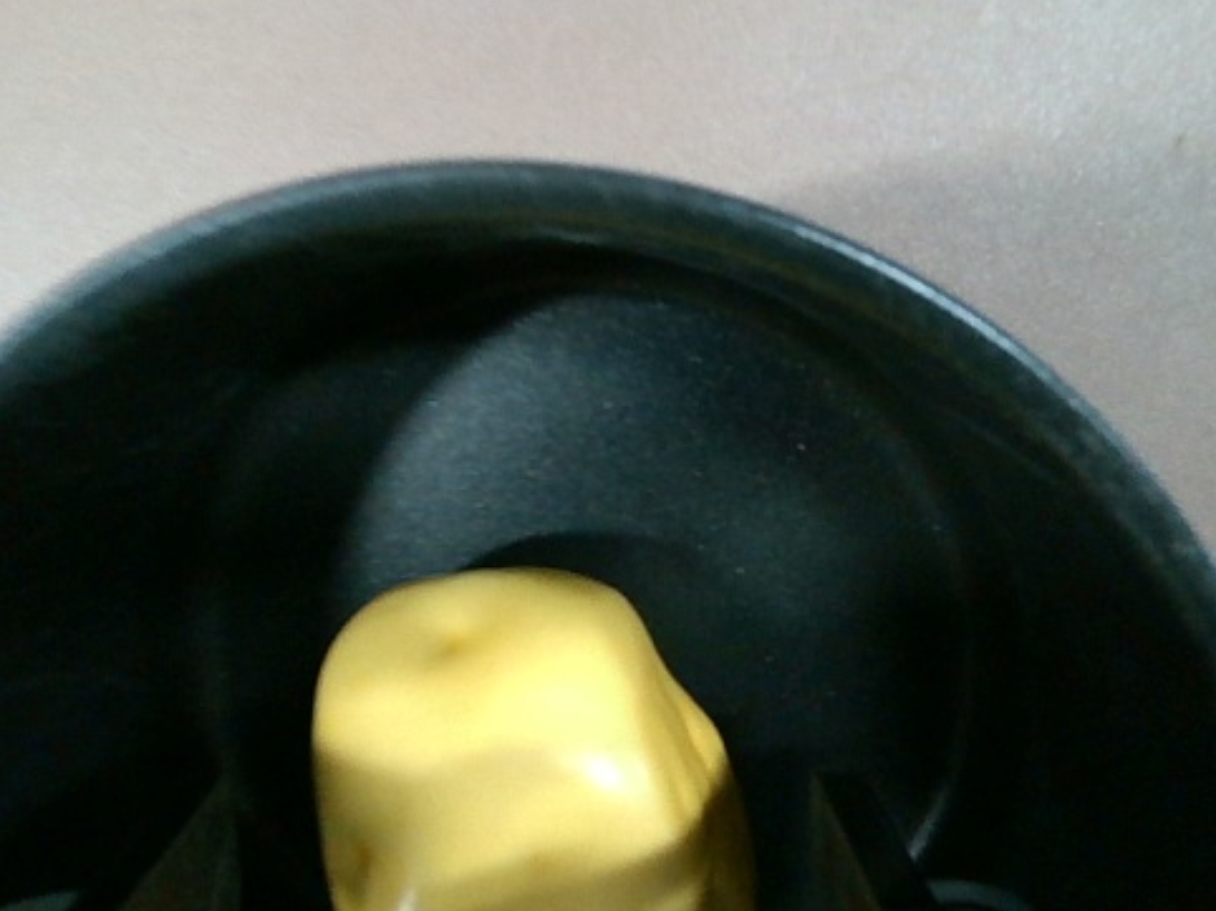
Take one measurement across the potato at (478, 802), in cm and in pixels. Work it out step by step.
Physical size ≈ 6.8 cm
Edge pixels: (316, 802), (742, 802)
Size in pixels = 742 - 316 = 426 px
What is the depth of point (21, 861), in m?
0.137
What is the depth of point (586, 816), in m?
0.140
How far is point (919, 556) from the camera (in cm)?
17.4
